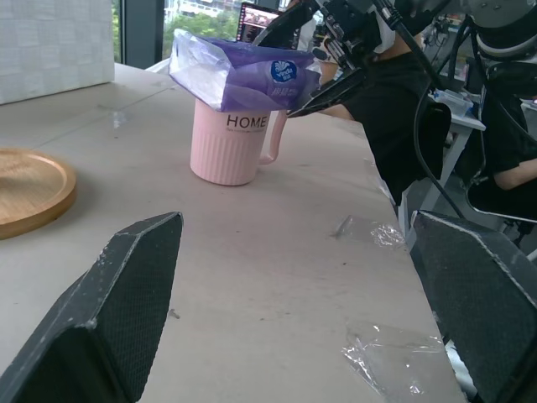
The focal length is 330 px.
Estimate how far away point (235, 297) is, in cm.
21.8
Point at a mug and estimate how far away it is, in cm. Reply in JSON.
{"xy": [231, 147], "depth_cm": 32.0}
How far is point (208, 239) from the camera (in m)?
0.263
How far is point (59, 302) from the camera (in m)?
0.060
